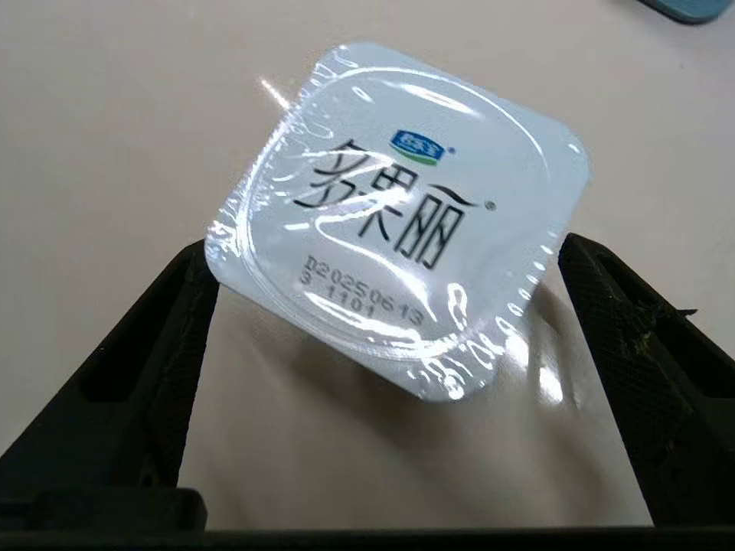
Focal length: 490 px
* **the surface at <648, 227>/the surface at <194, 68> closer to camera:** The surface at <648, 227>
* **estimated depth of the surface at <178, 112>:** 207 mm
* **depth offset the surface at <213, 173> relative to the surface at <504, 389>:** 40 mm
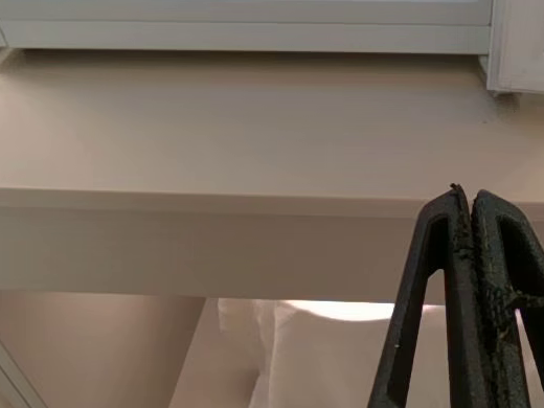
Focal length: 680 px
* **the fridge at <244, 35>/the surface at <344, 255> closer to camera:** The surface at <344, 255>
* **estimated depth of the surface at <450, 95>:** 445 mm
